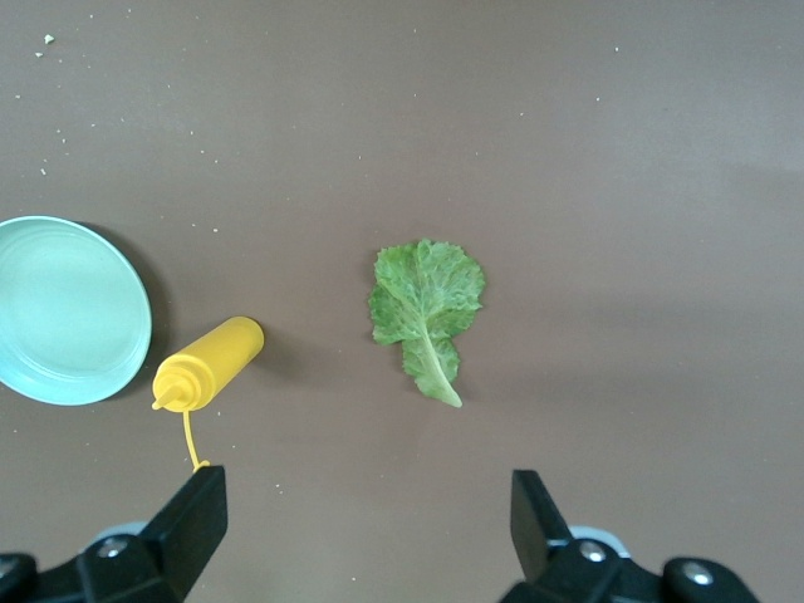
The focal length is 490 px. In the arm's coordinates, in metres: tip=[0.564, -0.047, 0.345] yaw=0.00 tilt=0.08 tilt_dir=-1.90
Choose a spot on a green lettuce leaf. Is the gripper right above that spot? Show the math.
Green lettuce leaf: pixel (426, 308)
Spot straight below the gripper: (399, 299)
Offset right in the picture: about 0.026 m
Offset up in the picture: about -0.009 m
Picture right, in the arm's axes = (cos(yaw), sin(yaw)) = (cos(0.00), sin(0.00)) = (1.000, 0.000)
Picture up, in the arm's axes = (-sin(yaw), cos(yaw)) = (0.000, 1.000)
Move = offset right * picture right + offset up * picture up = 0.026 * (1.000, 0.000) + (-0.009) * (0.000, 1.000) = (0.026, -0.009) m
New position = tip + move = (0.564, -0.047) + (0.026, -0.009) = (0.590, -0.056) m
Distance to move = sqrt(0.026^2 + (-0.009)^2) = 0.028 m
Lined up (within 0.02 m)? 0.028 >= 0.02, so no
